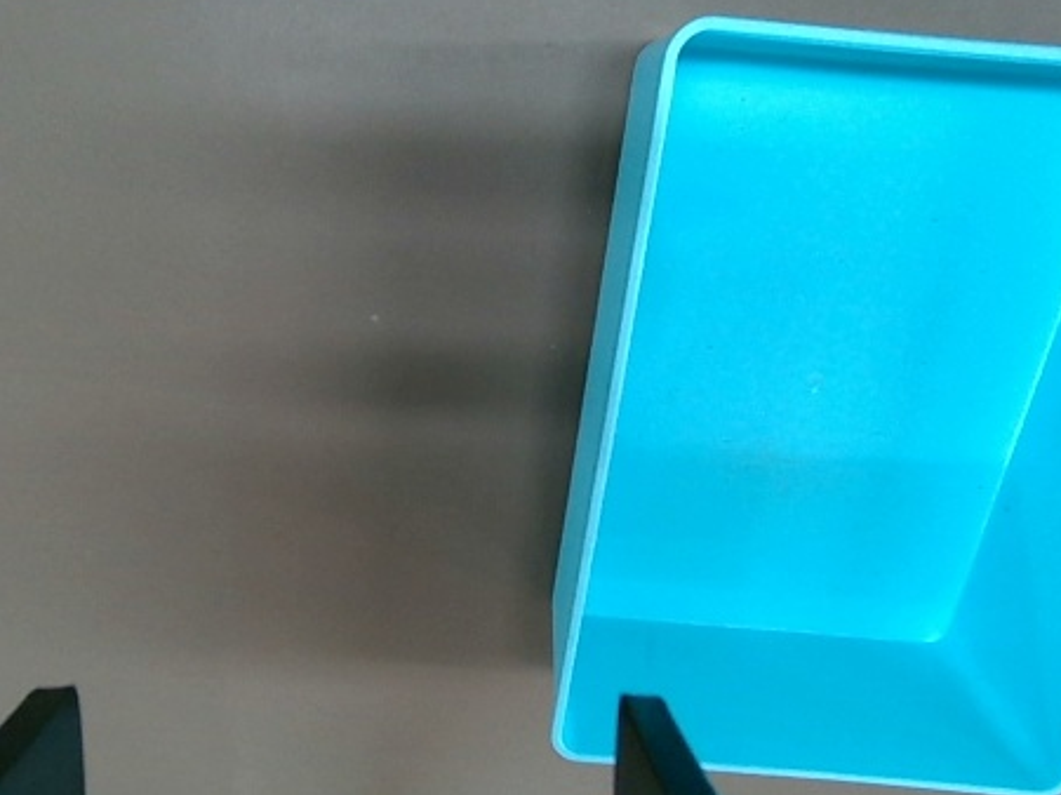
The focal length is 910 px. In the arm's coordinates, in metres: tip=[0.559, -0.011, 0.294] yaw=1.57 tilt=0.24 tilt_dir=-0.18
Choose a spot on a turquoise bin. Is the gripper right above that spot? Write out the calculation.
Turquoise bin: pixel (864, 525)
Where the gripper would land: (414, 297)
Offset right in the picture ≈ 0.235 m
Offset up in the picture ≈ -0.123 m
Picture right, in the arm's axes = (cos(yaw), sin(yaw)) = (cos(1.57), sin(1.57)) = (0.001, 1.000)
Picture up, in the arm's axes = (-sin(yaw), cos(yaw)) = (-1.000, 0.001)
Move = offset right · picture right + offset up · picture up = 0.235 · (0.001, 1.000) + (-0.123) · (-1.000, 0.001) = (0.123, 0.235) m
Goal = tip + move = (0.559, -0.011) + (0.123, 0.235) = (0.682, 0.224) m
Length of the move = √(0.123² + 0.235²) = 0.265 m
Lined up (within 0.02 m)? 0.265 ≥ 0.02, so no
